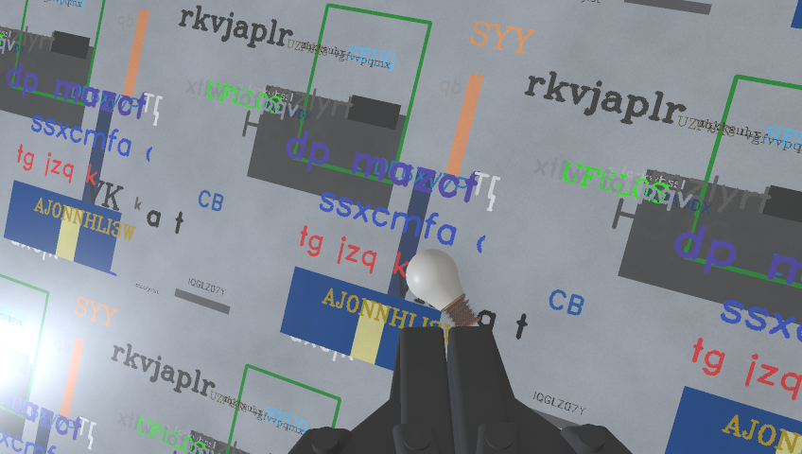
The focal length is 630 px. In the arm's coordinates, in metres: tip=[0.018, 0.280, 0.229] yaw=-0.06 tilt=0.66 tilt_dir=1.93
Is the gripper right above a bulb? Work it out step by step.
Bulb: pixel (440, 285)
Going straight down, the gripper lands at: (525, 283)
Offset right in the image ~ -0.035 m
Offset up in the image ~ 0.001 m
Image right, in the arm's axes = (cos(yaw), sin(yaw)) = (cos(-0.06), sin(-0.06)) = (0.998, -0.060)
Image up, in the arm's axes = (-sin(yaw), cos(yaw)) = (0.060, 0.998)
Move = offset right * image right + offset up * image up = -0.035 * (0.998, -0.060) + 0.001 * (0.060, 0.998) = (-0.035, 0.003) m
New position = tip + move = (0.018, 0.280) + (-0.035, 0.003) = (-0.017, 0.283) m
Length of the move = sqrt((-0.035)**2 + 0.003**2) = 0.035 m
Lined up (within 0.02 m)? 0.035 >= 0.02, so no
